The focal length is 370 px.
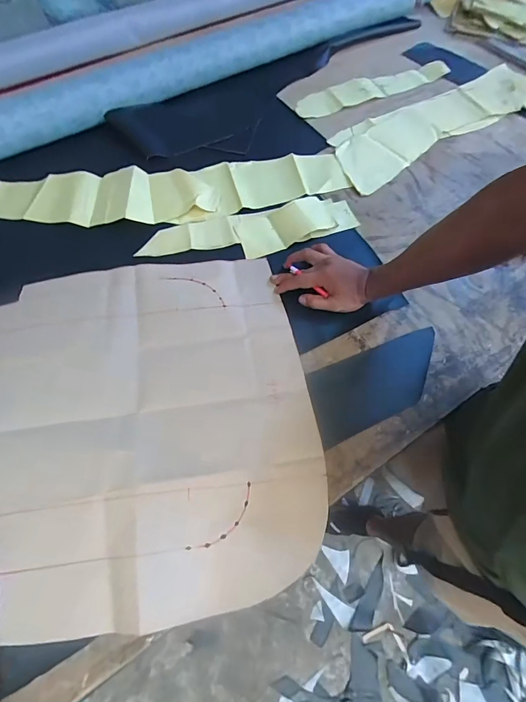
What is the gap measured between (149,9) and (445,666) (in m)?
2.048

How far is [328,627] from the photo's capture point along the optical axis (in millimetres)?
1171

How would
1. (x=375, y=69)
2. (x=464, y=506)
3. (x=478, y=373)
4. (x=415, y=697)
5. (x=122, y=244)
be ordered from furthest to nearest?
(x=415, y=697) → (x=375, y=69) → (x=122, y=244) → (x=478, y=373) → (x=464, y=506)

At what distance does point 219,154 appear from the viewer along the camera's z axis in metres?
0.770

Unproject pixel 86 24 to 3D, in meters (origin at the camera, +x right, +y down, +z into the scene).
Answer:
(-0.469, -0.869, 0.910)

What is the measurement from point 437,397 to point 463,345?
103mm

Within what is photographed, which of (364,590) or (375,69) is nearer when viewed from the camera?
(375,69)

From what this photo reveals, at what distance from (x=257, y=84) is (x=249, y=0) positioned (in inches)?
16.31

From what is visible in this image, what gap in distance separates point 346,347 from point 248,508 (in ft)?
0.919

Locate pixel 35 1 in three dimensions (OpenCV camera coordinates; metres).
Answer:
(-0.575, -0.880, 0.853)

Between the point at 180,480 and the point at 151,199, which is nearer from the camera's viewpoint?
the point at 180,480

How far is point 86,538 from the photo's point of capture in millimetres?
455

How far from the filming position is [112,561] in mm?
447

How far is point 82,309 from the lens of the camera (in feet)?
1.930

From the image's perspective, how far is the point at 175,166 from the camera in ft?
2.479

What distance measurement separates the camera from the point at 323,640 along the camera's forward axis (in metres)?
1.157

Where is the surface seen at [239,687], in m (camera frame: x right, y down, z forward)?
(-0.071, 0.975, 1.111)

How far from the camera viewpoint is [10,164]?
75.8cm

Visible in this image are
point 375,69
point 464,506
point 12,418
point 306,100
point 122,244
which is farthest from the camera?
point 375,69

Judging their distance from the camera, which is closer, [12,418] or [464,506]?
[464,506]

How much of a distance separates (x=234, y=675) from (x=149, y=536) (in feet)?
3.242

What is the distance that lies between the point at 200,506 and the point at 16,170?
80.3 cm

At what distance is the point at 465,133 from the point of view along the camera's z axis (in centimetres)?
82.2
